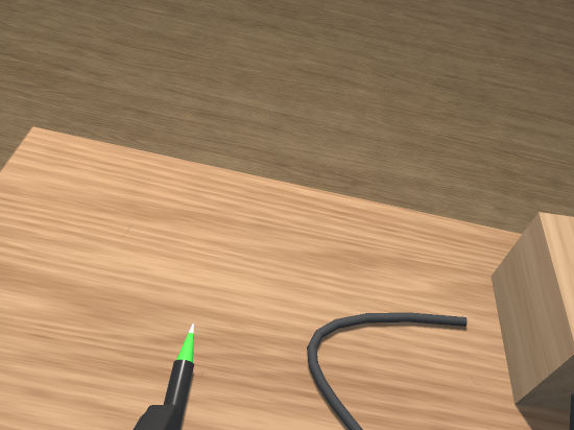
Q: Sighting down the gripper, is the spot at (289, 285) within 1.7 centimeters of that line?
A: no
Q: I need to line up with the block seen at (573, 313). How far sideways in cm?
A: right by 9.8 centimeters
Q: Does the direction the gripper faces take it within 5 centimeters of the spot at (503, 354)?
A: no
